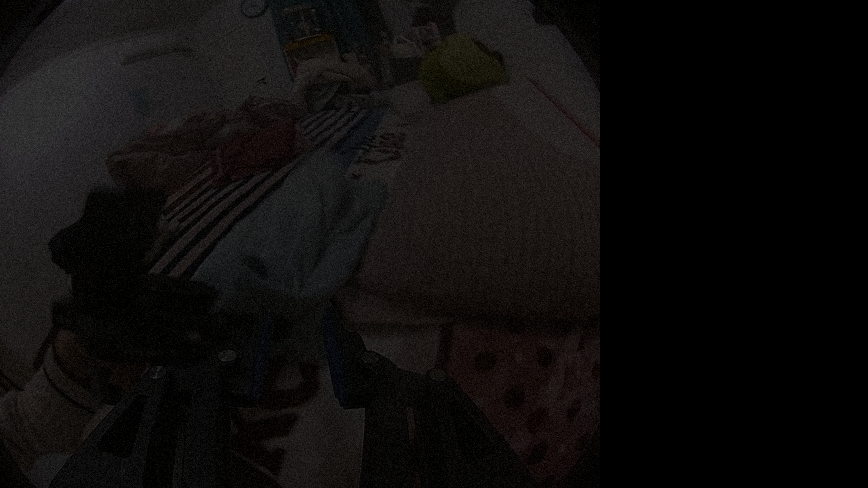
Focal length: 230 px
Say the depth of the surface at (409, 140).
The range from the camera to the surface at (409, 140) is 47.0cm.

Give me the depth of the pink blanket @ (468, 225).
The camera sees the pink blanket @ (468, 225) at a depth of 13.1cm.

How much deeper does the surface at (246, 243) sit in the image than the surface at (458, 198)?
From the camera, the surface at (246, 243) is more distant than the surface at (458, 198) by 10.3cm.

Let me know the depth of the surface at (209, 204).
The depth of the surface at (209, 204) is 54.0cm.

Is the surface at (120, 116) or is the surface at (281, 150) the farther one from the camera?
When the surface at (120, 116) and the surface at (281, 150) are compared by camera distance, the farther is the surface at (120, 116).

